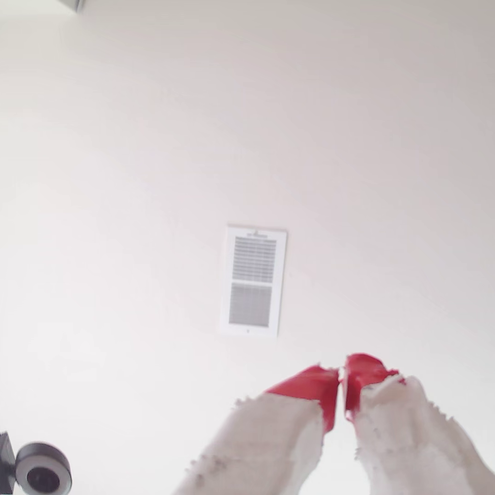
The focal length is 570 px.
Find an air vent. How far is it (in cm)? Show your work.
Pixel: (255, 246)
Opposite edges: (247, 335), (257, 229)
Span in pixels = √((257 - 247)² + (335 - 229)²) = 106 px
Real span ≈ 20.2 cm
Distance = focal length × real span / span in pixels = 570 × 20.2 / 106 = 108.6 cm
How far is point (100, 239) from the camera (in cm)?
104.1
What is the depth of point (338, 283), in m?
1.044
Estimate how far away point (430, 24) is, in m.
0.960
